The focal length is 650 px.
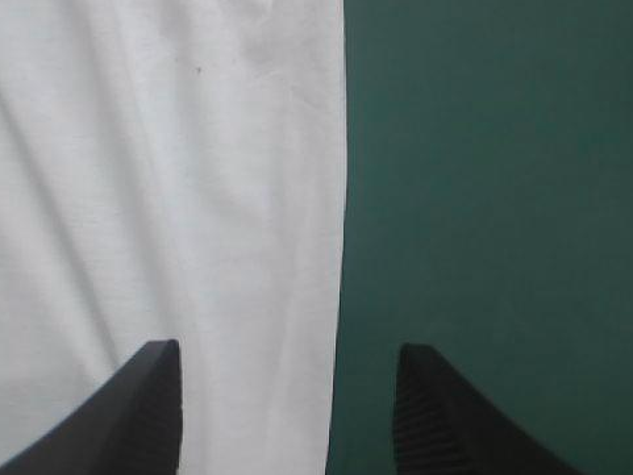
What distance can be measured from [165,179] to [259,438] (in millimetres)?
128

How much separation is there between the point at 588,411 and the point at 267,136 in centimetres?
20.4

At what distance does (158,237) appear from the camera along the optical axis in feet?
0.982

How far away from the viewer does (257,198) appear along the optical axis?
0.313 metres

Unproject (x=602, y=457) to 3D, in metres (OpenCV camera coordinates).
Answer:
(0.136, 0.105, 0.325)

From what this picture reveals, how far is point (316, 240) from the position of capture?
31.3cm

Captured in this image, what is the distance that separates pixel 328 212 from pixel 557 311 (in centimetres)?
12.2

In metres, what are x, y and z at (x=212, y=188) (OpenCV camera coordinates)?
(-0.049, -0.023, 0.306)

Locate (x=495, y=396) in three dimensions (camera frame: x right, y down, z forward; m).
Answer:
(0.086, 0.077, 0.324)

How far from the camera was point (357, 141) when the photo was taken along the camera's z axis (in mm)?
328

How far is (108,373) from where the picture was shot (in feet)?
0.965

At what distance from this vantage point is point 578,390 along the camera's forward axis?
32.6 cm

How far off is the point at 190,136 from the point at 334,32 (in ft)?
0.304

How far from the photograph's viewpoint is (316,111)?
32.7 centimetres

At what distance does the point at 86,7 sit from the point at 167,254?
5.02 inches

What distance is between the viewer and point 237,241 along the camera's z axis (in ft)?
1.022

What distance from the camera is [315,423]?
31.5 centimetres

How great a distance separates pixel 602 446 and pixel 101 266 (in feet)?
0.828
